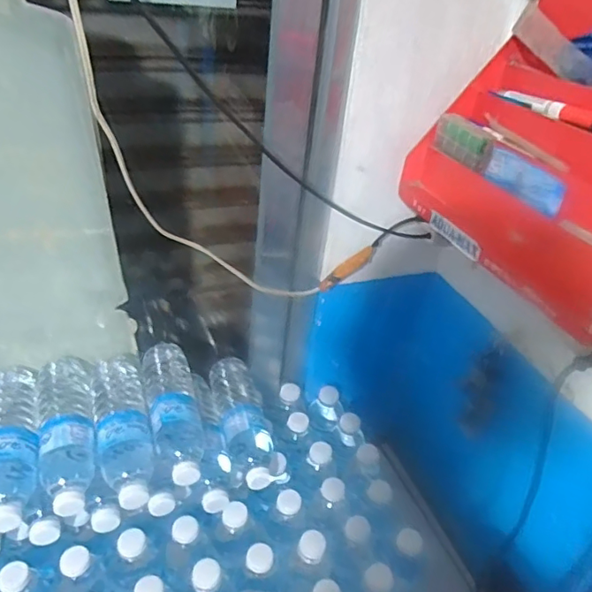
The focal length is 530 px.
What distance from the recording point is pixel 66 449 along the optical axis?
60.5 centimetres

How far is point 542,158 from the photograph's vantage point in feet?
1.714

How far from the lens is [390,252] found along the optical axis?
0.769 metres

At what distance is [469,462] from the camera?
0.842m

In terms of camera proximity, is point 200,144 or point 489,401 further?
point 200,144

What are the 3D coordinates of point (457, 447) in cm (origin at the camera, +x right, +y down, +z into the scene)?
(25.9, 24.3, 85.7)

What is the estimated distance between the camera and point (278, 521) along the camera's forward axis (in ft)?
2.307

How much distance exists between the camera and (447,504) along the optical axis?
2.781ft

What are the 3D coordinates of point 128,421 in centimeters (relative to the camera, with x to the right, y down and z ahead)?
(-19.8, 14.9, 63.0)

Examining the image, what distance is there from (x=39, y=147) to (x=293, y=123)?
0.904ft

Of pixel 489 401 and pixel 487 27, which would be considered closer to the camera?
pixel 487 27

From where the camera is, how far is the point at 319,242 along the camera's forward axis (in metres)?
0.728

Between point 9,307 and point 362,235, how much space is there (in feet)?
1.515

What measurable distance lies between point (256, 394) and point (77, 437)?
28.3 cm

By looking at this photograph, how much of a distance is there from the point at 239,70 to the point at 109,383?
49.6 centimetres

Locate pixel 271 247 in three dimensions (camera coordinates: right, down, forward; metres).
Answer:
(-0.033, -0.065, 0.723)

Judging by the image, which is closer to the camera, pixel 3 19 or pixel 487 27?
pixel 3 19

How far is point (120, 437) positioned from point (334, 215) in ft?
1.257

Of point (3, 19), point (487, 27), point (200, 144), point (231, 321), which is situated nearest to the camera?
point (3, 19)

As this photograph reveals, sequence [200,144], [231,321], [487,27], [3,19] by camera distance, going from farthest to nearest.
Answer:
[231,321]
[200,144]
[487,27]
[3,19]

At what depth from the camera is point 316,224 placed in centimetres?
71.5

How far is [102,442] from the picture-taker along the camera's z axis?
62.3 centimetres

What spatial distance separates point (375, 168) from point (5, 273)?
467mm
